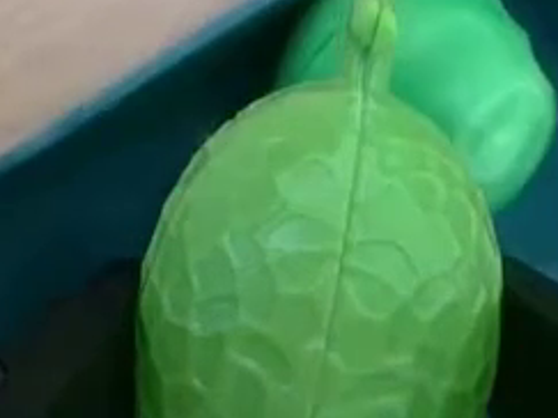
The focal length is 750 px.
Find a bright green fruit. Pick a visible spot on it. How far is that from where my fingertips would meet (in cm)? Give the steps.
Where the fingertips would meet: at (304, 285), depth ≈ 10.9 cm
Bright green fruit: at (318, 313), depth ≈ 7.7 cm
Ahead = object depth - fingertip depth = 7.7 - 10.9 = -3.2 cm
Right of the fingertips ≈ -0.2 cm
Down from the fingertips ≈ -0.2 cm
Total distance = √(ahead² + right² + down²) = √((-3.2)² + (-0.2)² + (-0.2)²) = 3.2 cm
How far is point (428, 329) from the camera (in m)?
0.08
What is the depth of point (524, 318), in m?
0.09
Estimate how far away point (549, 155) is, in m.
0.17
